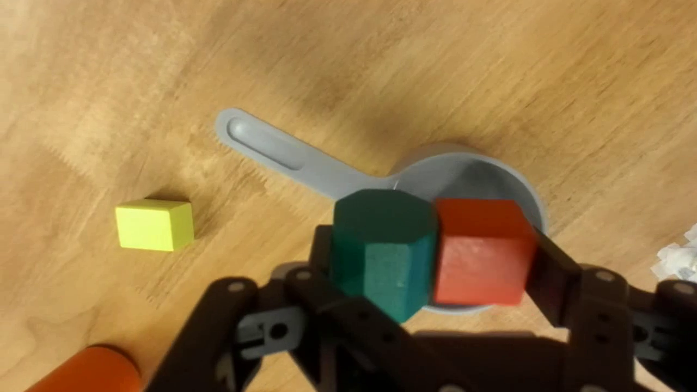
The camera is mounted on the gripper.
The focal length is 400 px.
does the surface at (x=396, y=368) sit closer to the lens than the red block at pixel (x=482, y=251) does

yes

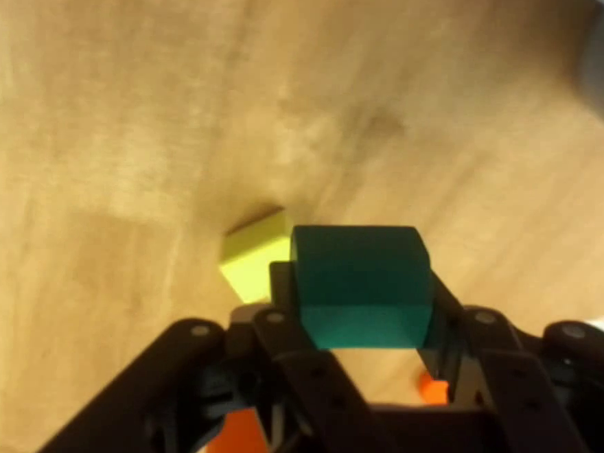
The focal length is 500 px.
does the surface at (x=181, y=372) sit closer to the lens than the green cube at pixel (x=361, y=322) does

yes

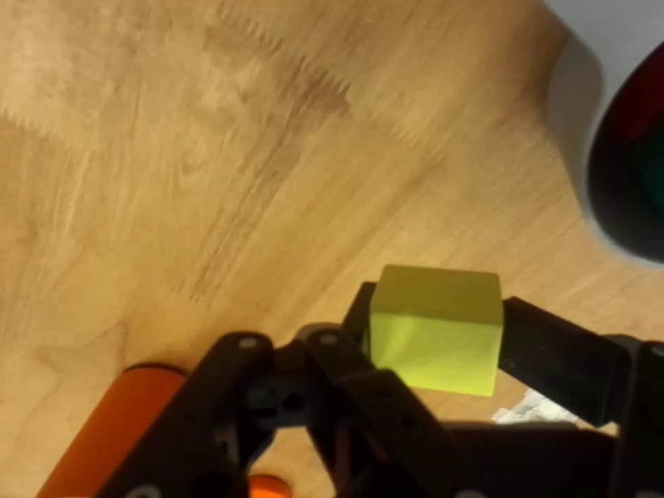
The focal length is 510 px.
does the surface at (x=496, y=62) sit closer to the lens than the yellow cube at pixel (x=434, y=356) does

no

